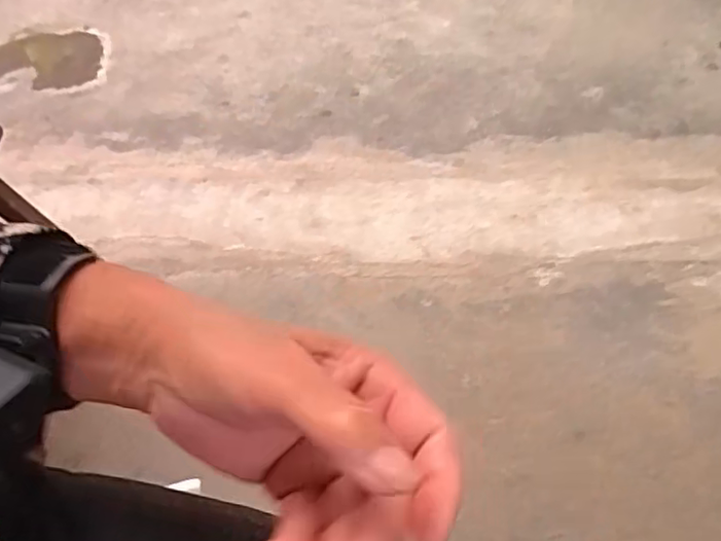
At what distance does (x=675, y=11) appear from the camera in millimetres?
1394

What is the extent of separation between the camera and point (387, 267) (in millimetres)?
967

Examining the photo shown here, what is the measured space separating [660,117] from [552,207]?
34.6 centimetres

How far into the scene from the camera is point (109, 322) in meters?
0.261

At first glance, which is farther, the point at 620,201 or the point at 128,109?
the point at 128,109

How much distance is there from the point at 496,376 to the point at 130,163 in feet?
2.517

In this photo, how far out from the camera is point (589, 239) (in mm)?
1010

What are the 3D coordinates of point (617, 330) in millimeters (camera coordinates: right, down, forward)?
(382, 86, 908)

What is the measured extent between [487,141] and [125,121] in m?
0.759

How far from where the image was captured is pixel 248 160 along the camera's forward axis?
116.8cm

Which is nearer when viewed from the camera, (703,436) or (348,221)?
(703,436)

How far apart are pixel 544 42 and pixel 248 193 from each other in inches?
31.13

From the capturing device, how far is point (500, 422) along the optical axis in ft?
2.749

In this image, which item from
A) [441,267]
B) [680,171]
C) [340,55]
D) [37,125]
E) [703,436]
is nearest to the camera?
[703,436]

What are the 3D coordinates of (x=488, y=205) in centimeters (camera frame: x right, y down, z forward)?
(22.9, -12.0, 108.1)

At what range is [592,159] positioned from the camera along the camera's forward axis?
1146mm

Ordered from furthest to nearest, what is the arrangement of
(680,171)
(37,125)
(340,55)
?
(340,55) > (37,125) > (680,171)

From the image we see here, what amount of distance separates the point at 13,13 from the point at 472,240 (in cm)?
129.2

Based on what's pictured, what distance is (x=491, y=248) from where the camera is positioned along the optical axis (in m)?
1.001

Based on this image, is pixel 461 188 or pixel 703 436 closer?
pixel 703 436

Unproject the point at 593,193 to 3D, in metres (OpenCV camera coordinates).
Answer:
(0.422, -0.142, 1.086)

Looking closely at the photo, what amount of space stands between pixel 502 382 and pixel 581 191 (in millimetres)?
420

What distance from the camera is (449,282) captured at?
959 mm
